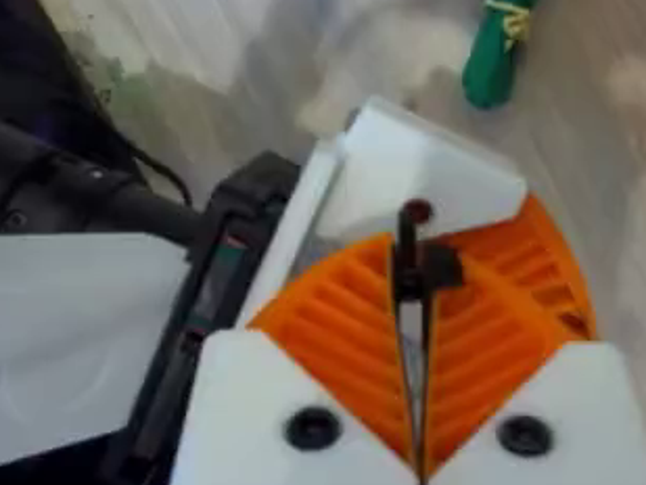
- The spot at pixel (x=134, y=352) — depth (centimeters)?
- It's roughly 21.7 cm from the lens.
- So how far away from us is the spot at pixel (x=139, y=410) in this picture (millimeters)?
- The camera is 227 mm from the spot at pixel (x=139, y=410).
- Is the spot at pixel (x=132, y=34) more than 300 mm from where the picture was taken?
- Yes.
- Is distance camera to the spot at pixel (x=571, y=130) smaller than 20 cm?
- No.
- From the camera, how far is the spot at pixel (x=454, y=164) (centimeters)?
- The spot at pixel (x=454, y=164) sits about 20.9 cm away.
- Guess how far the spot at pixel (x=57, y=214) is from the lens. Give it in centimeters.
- Around 23.6 cm.
